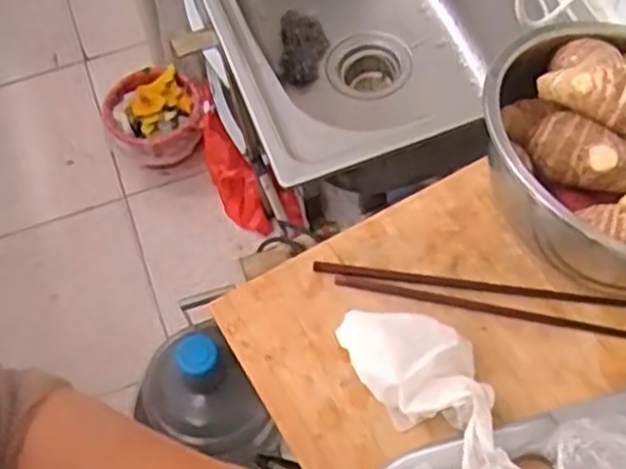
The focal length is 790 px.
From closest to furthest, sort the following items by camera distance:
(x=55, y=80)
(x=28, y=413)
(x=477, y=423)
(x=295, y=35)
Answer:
(x=28, y=413) → (x=477, y=423) → (x=295, y=35) → (x=55, y=80)

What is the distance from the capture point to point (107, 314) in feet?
4.979

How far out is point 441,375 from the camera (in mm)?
556

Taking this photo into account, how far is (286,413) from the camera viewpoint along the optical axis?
57.9cm

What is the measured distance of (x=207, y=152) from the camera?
5.187ft

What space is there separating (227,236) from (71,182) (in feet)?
1.219

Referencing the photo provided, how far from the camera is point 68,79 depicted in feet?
5.826

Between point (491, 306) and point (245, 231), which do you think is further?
point (245, 231)

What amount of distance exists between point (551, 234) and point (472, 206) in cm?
9.1

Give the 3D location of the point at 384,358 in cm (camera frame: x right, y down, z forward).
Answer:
(5.0, 8.6, 54.9)

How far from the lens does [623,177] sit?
56.7cm

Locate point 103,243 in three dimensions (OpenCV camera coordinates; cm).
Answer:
(-42.2, 1.8, 158.2)

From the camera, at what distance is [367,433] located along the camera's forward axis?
0.562 metres

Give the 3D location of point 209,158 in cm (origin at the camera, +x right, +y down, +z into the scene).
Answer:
(-20.8, -15.3, 158.2)

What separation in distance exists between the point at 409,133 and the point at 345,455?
33.0 centimetres

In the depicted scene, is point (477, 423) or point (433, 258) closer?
point (477, 423)

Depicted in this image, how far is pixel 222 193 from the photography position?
62.66 inches

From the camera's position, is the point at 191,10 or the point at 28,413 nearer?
the point at 28,413

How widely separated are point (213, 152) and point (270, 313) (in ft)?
3.323

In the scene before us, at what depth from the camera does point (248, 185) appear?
156.8 cm

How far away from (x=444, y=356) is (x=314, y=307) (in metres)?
0.111

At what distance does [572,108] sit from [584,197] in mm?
66

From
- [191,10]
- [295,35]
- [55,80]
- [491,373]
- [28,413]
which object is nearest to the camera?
[28,413]
